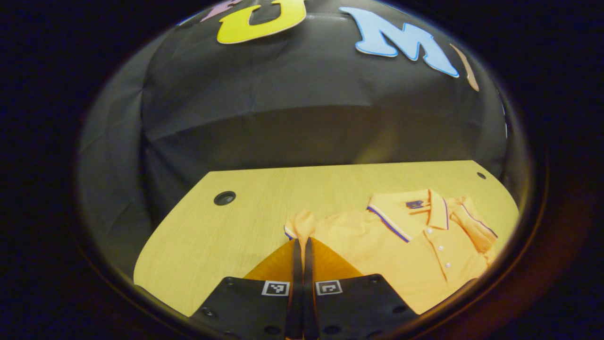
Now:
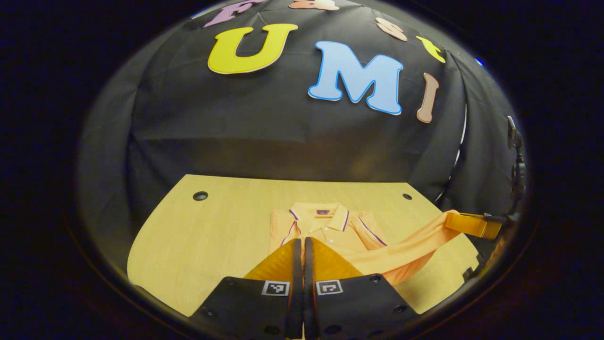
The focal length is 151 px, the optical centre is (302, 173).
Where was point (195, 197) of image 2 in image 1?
[219, 200]
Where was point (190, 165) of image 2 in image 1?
[215, 160]
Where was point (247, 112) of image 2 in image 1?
[280, 76]
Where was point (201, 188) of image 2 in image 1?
[227, 187]
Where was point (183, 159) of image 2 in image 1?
[205, 153]
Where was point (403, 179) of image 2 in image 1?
[468, 155]
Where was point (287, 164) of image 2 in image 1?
[350, 141]
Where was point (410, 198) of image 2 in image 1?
[485, 177]
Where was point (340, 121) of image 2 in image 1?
[405, 80]
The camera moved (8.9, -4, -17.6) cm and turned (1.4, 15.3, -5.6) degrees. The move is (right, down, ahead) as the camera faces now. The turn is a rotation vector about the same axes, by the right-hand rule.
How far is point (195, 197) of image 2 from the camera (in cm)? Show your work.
In image 1: (219, 200)
Lens distortion: too large to triangulate
Depth by eye ≈ 43.0 cm
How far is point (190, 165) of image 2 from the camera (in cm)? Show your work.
In image 1: (215, 160)
Lens distortion: too large to triangulate
Depth by eye ≈ 54.1 cm
